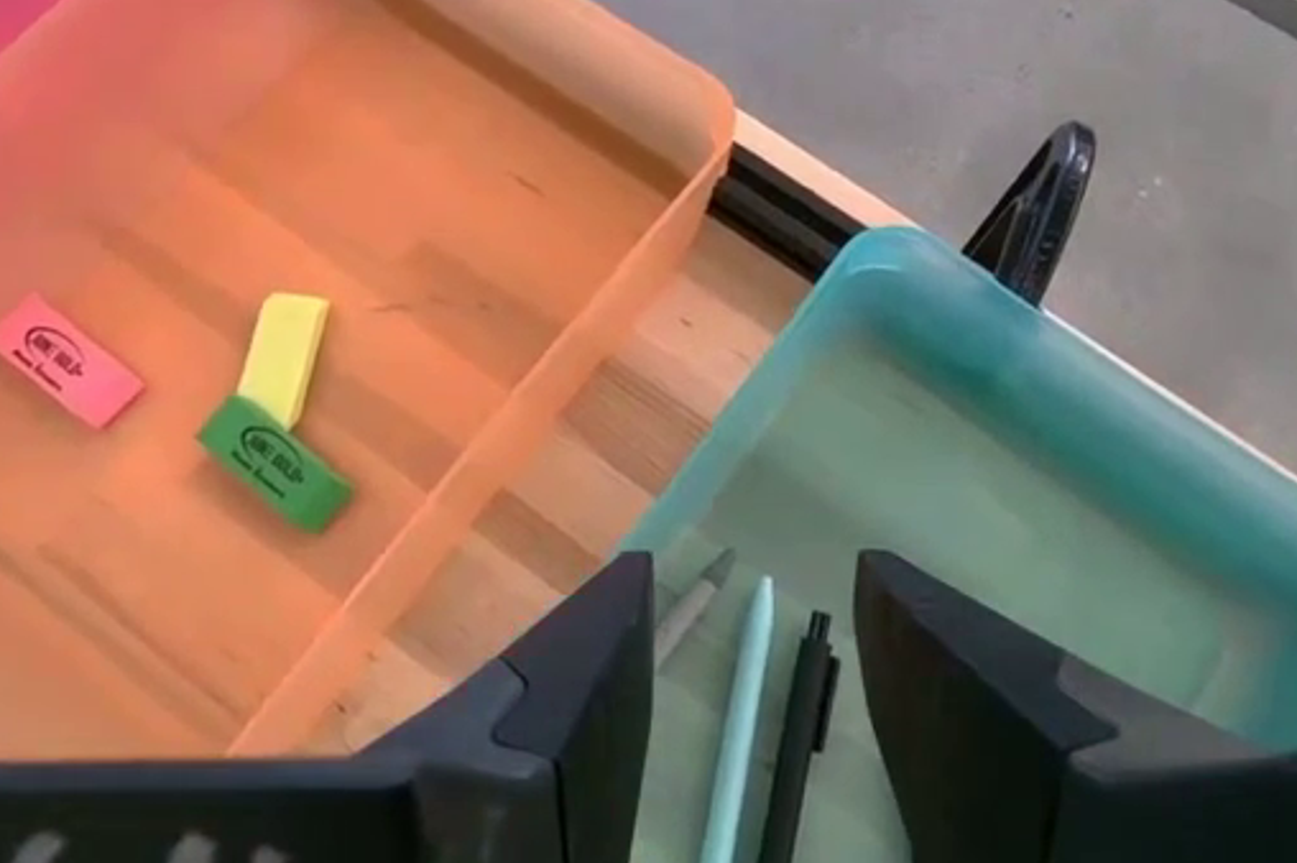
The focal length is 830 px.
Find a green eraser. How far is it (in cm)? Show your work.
Position in the image: (243, 437)
Edge pixels: (215, 414), (333, 513)
Size in the image = √((333 - 215)² + (513 - 414)²) = 154 px
Physical size ≈ 4.8 cm
Depth = focal length · physical size / size in the image = 830 · 4.8 / 154 = 25.9 cm
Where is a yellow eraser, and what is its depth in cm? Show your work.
Position in the image: (277, 374)
Edge pixels: (266, 411), (297, 295)
Size in the image = √((297 - 266)² + (411 - 295)²) = 120 px
Physical size ≈ 4.2 cm
Depth = focal length · physical size / size in the image = 830 · 4.2 / 120 = 29.1 cm
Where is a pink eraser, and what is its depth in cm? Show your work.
Position in the image: (34, 338)
Edge pixels: (7, 316), (121, 407)
Size in the image = √((121 - 7)² + (407 - 316)²) = 146 px
Physical size ≈ 5.0 cm
Depth = focal length · physical size / size in the image = 830 · 5.0 / 146 = 28.4 cm
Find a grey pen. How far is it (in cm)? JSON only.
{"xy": [690, 606], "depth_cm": 26.9}
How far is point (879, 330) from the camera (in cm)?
28.8
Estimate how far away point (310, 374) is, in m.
0.280
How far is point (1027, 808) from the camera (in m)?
0.063
